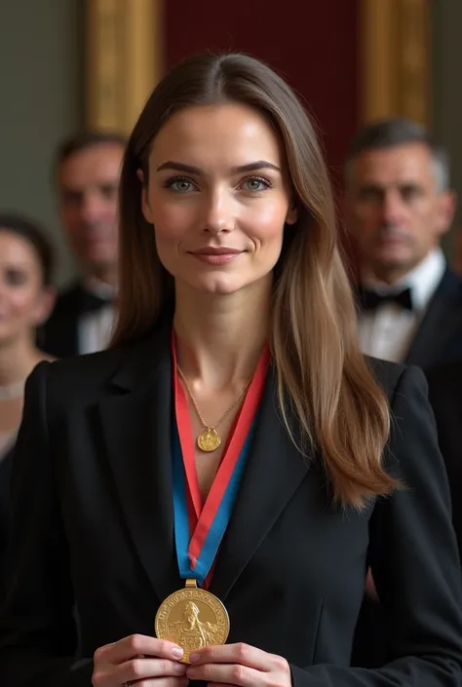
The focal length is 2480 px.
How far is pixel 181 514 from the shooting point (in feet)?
12.2

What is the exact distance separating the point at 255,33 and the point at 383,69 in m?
0.75

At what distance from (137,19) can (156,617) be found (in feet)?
23.9

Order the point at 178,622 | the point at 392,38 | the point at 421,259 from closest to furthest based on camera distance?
the point at 178,622, the point at 421,259, the point at 392,38

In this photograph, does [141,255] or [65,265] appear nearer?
[141,255]

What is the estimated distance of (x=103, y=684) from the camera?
11.4 feet

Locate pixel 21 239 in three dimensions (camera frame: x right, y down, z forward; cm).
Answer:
(-56, -28, 666)

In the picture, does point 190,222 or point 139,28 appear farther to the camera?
point 139,28

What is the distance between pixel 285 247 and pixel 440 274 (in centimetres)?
307

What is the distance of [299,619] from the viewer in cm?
361

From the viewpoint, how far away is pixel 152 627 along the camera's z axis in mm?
3622

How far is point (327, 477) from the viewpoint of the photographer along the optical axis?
12.3 feet

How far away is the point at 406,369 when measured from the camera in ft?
13.1

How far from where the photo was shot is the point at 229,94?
3.83m

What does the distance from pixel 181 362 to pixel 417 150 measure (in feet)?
11.2

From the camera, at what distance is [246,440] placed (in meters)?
3.84

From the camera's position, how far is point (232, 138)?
3.75 m

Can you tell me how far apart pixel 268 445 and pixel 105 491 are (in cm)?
26

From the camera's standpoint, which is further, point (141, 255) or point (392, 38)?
point (392, 38)

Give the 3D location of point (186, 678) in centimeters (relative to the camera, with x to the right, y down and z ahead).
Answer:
(-6, 47, 347)

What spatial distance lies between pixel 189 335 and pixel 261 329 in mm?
119

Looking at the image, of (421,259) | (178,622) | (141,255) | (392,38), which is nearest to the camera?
(178,622)

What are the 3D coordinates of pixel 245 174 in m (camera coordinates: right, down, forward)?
(0.02, -0.25, 3.74)
